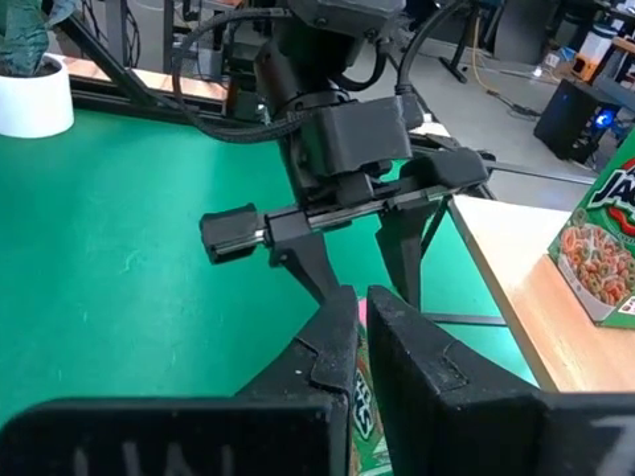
Q: farther from camera: the spot at pixel [249, 360] than the spot at pixel [449, 107]? Return JSON.
A: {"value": false}
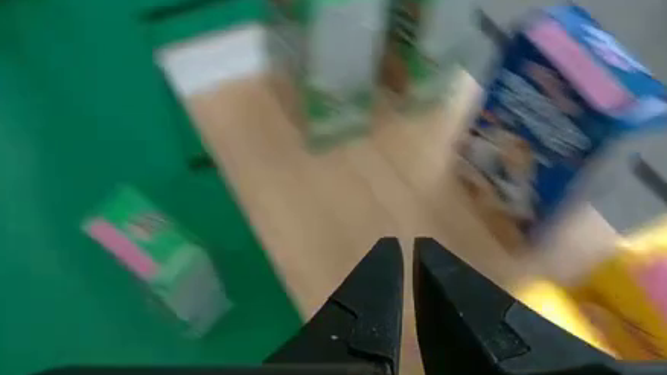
Q: farther from camera: the spot at pixel [475, 90] than the spot at pixel [319, 64]? Return JSON.
A: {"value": true}
